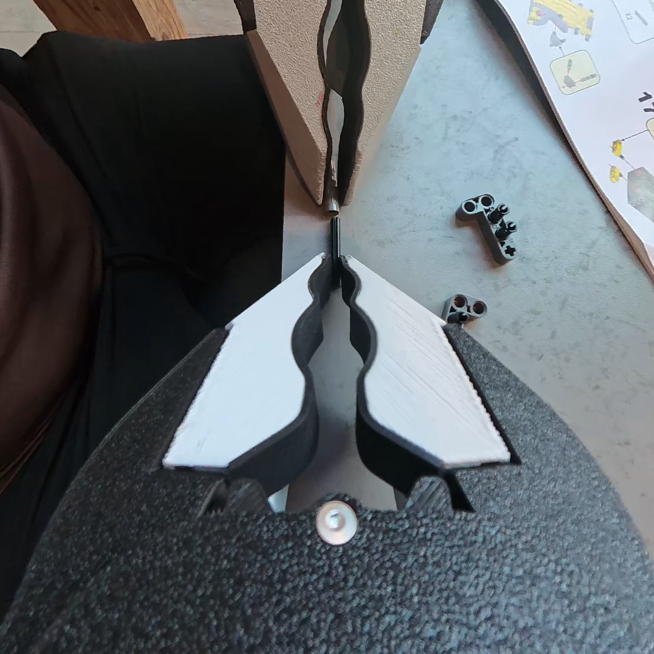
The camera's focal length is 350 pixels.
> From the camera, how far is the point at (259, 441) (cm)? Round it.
Approximately 7 centimetres.
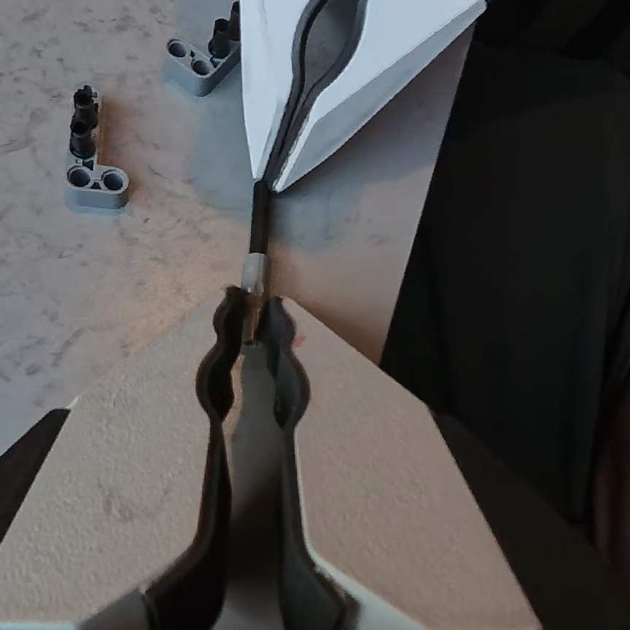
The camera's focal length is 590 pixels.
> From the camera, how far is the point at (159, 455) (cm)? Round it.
Approximately 8 centimetres.
